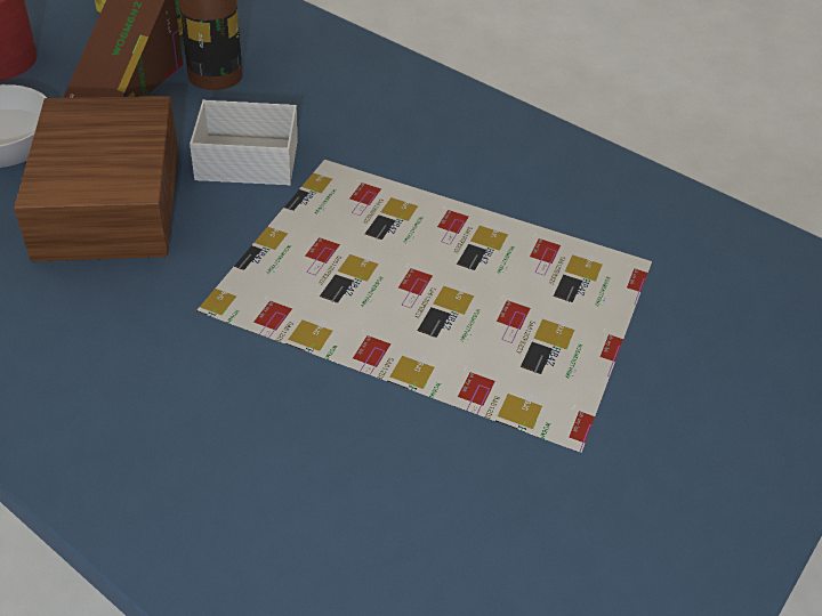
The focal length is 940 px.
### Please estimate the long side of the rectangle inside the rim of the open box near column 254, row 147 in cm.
7.9

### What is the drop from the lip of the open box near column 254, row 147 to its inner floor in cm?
3.6

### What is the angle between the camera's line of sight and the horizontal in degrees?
45

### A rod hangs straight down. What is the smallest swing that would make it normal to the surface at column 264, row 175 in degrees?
90

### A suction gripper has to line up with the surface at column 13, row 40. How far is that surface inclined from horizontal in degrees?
89

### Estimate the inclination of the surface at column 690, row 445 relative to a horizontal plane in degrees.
0

